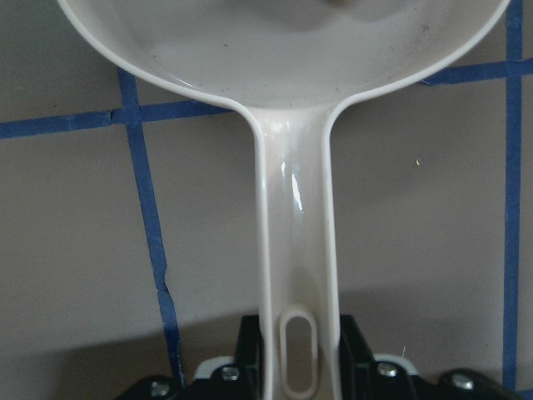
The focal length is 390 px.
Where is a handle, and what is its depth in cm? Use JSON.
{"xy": [293, 160], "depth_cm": 15.5}
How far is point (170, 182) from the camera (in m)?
0.242
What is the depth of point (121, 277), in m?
0.254
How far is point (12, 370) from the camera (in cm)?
26.6
